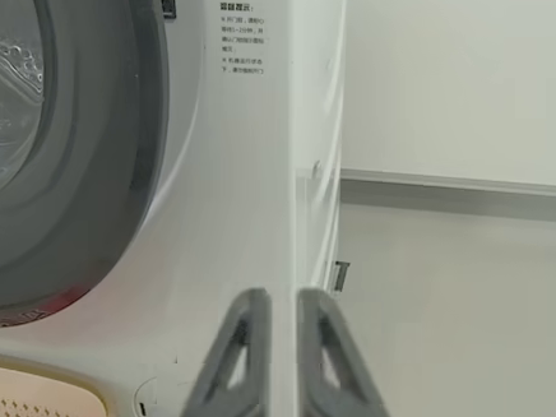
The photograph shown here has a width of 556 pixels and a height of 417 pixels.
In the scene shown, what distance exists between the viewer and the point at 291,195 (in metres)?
0.477

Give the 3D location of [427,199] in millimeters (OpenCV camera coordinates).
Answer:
(290, -15, 1236)

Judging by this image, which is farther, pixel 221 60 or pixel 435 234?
pixel 435 234

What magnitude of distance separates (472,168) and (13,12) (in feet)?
2.704

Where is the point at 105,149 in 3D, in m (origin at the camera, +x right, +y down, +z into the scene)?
(-0.116, -0.039, 0.427)

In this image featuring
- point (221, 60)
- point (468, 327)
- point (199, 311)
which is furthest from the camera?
point (468, 327)

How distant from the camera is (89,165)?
0.436 m

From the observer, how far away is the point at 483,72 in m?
1.043

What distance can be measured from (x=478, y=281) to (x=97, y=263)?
0.690 metres

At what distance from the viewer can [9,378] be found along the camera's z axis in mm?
578

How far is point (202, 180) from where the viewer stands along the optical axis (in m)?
0.480

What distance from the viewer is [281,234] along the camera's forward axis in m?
0.490

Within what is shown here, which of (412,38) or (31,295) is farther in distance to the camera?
(412,38)

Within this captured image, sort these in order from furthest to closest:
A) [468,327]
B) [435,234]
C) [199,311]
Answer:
[435,234], [468,327], [199,311]

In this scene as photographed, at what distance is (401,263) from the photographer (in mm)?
1023

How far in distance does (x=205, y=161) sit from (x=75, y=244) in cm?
11.4

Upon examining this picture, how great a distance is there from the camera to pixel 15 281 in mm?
483

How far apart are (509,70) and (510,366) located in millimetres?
488

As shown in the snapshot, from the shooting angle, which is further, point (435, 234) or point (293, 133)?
point (435, 234)

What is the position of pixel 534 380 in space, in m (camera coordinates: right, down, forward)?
(0.320, 0.214, 0.762)

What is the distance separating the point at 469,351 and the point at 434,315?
90 mm

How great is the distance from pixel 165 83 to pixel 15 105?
17.3 cm

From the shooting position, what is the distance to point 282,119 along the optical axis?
0.452m
